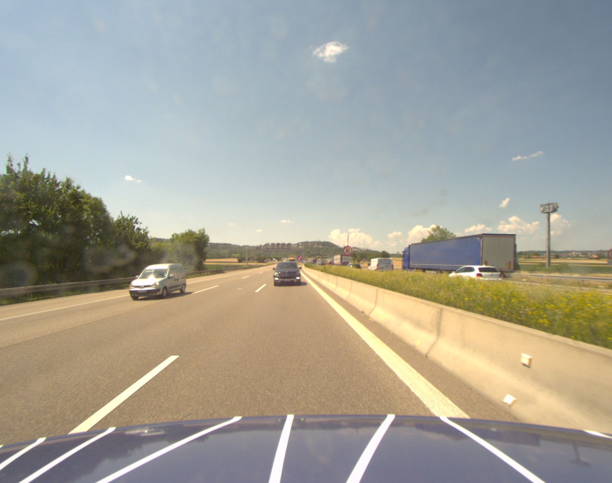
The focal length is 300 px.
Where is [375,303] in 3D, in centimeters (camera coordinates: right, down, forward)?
(187, 170, 802)

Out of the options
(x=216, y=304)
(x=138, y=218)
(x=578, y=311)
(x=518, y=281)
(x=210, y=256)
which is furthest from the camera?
(x=210, y=256)

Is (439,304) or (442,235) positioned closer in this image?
(439,304)

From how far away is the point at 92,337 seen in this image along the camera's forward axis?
270 inches

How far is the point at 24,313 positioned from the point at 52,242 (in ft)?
34.7

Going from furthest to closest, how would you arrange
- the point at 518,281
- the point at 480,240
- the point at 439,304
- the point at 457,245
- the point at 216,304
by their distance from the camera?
the point at 457,245 → the point at 480,240 → the point at 518,281 → the point at 216,304 → the point at 439,304

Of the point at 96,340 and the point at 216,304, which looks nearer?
the point at 96,340

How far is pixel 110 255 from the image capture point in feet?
85.9

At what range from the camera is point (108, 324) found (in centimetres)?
841

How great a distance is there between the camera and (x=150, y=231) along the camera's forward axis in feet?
123

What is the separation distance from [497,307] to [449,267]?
82.8ft

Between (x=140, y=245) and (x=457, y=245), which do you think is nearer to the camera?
(x=457, y=245)

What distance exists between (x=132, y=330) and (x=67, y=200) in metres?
20.3

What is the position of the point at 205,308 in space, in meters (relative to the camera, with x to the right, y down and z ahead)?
(-3.99, 2.65, 11.29)

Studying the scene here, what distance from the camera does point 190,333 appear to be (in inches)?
282

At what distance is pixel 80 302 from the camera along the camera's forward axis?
1422 centimetres

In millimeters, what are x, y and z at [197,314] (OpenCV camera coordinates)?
(-3838, 2561, 10050)

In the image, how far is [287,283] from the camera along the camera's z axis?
66.1ft

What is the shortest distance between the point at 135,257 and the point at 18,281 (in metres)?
13.8

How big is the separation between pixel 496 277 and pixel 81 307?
828 inches

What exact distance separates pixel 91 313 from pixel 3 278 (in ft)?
34.8

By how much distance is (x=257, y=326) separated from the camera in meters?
7.83

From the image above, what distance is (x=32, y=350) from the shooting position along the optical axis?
584cm
